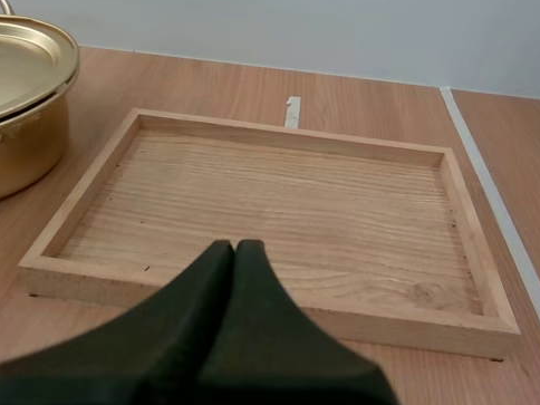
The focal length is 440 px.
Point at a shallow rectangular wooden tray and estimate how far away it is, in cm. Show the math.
Pixel: (366, 222)
Edge pixels: (65, 201), (491, 256)
Apparent size = √((491 − 65)² + (256 − 201)²) = 430 px
True size ≈ 26.1 cm
Depth = focal length × true size / apparent size = 440 × 26.1 / 430 = 26.7 cm
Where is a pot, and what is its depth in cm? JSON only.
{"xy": [1, 70], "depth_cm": 28.8}
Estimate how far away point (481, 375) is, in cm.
22.4
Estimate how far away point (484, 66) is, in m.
0.466
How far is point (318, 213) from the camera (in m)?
0.298
